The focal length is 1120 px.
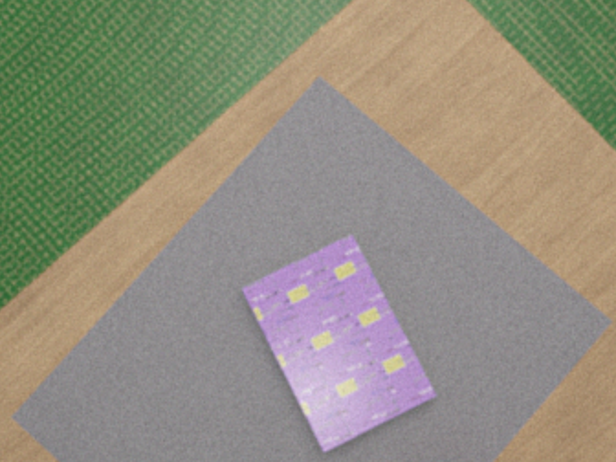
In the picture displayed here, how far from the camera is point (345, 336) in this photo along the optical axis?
116.8cm

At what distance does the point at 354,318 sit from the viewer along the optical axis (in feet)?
3.844

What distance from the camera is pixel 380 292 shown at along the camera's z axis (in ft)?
3.864

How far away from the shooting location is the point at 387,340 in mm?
1169

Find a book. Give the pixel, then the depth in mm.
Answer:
(338, 343), 1166 mm

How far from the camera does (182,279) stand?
1181 millimetres

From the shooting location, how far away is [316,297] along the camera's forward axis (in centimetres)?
117.4
